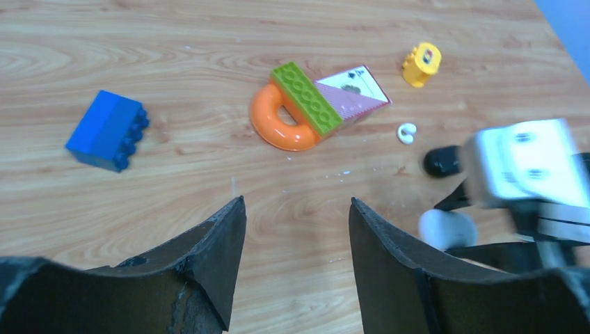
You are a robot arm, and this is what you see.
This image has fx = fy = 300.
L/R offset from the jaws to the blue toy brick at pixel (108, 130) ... 16.9 cm left
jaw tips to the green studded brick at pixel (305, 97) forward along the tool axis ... 20.2 cm
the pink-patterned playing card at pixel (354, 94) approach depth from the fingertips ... 23.0 cm
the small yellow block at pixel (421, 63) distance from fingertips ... 36.1 cm
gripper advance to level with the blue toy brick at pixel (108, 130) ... 11.3 cm
